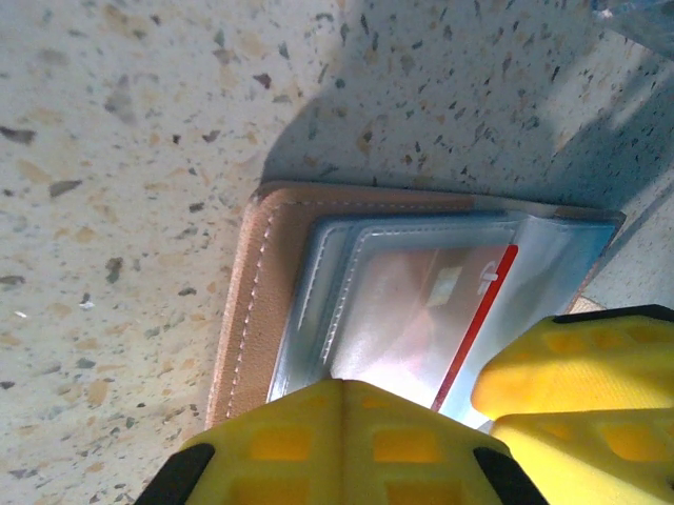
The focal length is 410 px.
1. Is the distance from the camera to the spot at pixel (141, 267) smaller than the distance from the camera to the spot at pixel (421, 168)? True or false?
true
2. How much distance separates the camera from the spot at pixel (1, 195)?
4.8 centimeters
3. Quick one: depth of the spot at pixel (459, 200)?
9.9 centimeters
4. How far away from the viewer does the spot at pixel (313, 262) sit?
7.8 centimeters
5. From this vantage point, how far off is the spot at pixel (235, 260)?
7.3 centimeters
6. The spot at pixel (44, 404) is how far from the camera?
6.6 centimeters
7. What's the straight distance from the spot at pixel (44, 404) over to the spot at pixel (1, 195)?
3.7 centimeters
